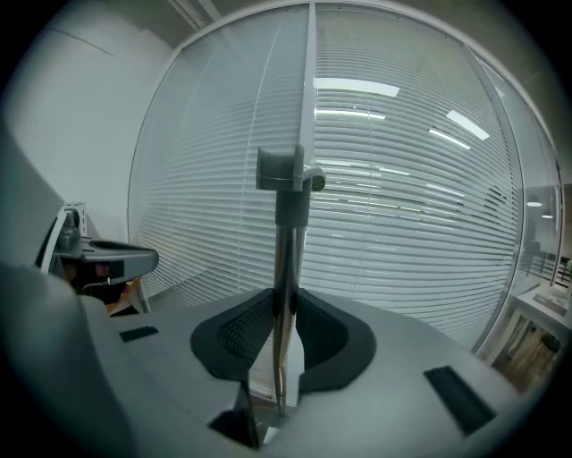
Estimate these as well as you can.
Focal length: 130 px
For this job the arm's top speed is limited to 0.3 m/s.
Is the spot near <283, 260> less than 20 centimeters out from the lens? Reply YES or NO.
YES
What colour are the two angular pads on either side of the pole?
Black.
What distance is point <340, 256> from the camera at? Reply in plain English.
It's roughly 29.2 centimeters from the lens.
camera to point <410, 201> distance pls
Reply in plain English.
Close to 24.3 centimeters.
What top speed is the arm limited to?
The arm is limited to a top speed of 0.3 m/s.
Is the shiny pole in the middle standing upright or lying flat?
The pole is standing upright.
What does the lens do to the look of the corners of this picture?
They are dark and curved, fisheye-style.
